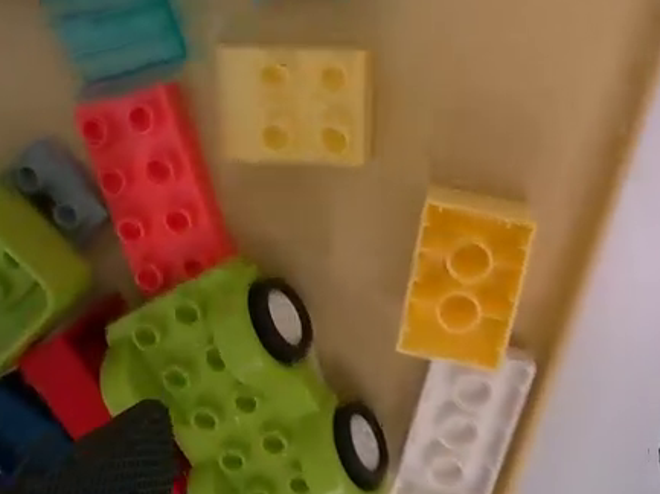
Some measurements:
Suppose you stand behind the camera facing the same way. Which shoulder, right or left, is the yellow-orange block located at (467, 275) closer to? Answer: right
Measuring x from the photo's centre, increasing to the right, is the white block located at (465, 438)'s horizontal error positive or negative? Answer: positive
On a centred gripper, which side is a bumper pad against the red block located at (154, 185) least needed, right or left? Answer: right
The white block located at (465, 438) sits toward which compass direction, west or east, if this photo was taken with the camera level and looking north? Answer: east
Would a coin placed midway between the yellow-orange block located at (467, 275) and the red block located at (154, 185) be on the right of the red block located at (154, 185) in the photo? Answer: yes
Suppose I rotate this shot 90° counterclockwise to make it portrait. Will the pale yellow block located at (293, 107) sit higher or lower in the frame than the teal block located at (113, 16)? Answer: higher
